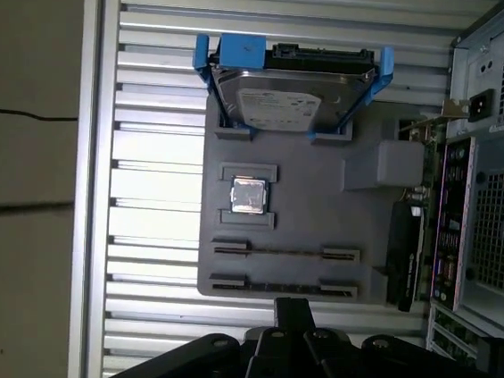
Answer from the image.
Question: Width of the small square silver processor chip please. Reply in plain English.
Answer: Side to side, the width of the small square silver processor chip is about 1.4 inches.

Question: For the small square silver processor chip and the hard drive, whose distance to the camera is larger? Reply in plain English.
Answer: Looking at the small square silver processor chip and the hard drive, the one further back is the small square silver processor chip.

